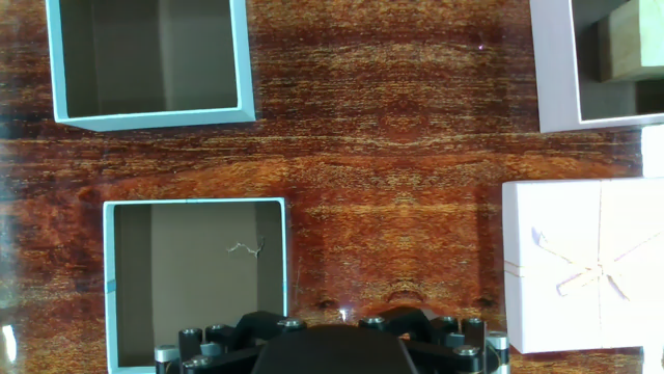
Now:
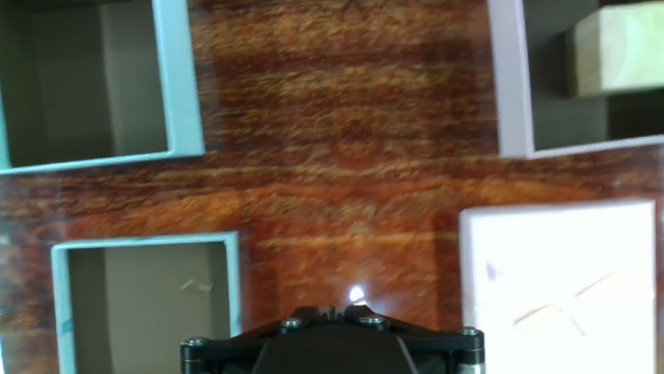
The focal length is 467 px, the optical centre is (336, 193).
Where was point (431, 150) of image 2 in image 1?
[474, 125]
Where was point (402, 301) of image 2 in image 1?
[444, 269]
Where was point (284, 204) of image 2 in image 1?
[331, 172]
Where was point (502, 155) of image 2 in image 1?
[542, 131]
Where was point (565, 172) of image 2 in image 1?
[599, 150]
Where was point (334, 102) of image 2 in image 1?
[382, 76]
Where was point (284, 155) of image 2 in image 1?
[333, 125]
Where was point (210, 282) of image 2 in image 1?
[257, 245]
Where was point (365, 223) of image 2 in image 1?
[410, 193]
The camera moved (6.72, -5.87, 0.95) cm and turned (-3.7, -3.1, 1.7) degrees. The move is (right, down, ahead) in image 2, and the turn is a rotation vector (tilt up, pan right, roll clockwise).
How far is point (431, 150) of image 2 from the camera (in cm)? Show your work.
Match in image 1: (474, 125)
Lens distortion: small
With the camera's turn undone = (474, 125) rotated by (3.7, 3.1, -1.7) degrees = (501, 88)
Parallax in x = 501 − 431 = 70 px
Pixels from centre = 501 − 336 = 165 px
Depth = (focal length × move right − pixels from centre × move ahead) / parallax = (467 × 6.72 − 165 × 0.95) / 70 = (3138.24 − 156.75) / 70 = 2981.49 / 70 = 42.6 cm
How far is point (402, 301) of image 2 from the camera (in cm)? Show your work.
Match in image 1: (444, 269)
Lens distortion: small
With the camera's turn undone = (444, 269) rotated by (3.7, 3.1, -1.7) degrees = (472, 236)
Parallax in x = 472 − 402 = 70 px
Pixels from centre = 472 − 336 = 136 px
Depth = (focal length × move right − pixels from centre × move ahead) / parallax = (467 × 6.72 − 136 × 0.95) / 70 = (3138.24 − 129.2) / 70 = 3009.04 / 70 = 43.0 cm
